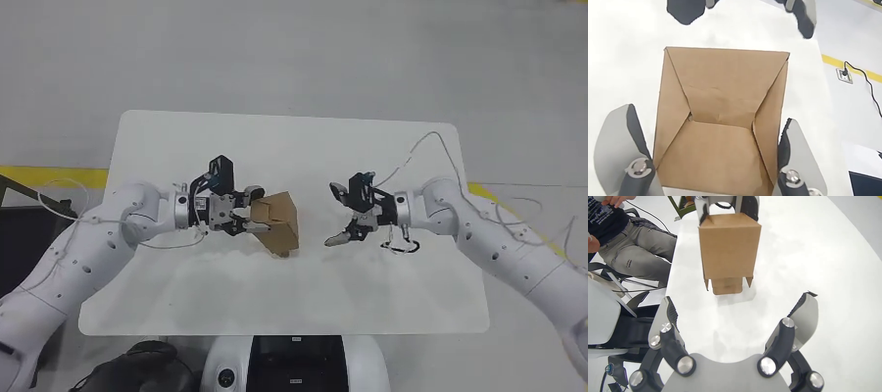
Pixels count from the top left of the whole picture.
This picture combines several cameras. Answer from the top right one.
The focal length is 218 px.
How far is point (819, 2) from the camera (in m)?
2.216
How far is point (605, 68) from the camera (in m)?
0.321
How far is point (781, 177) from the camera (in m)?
0.091
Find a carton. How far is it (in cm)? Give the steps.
Pixel: (721, 84)
Endpoints: (711, 192), (727, 48)
Apparent span = sqrt((727 - 711)**2 + (192 - 48)**2) = 145 px
Actual span ~ 8.2 cm
Depth = focal length * actual span / apparent span = 218 * 8.2 / 145 = 12.3 cm
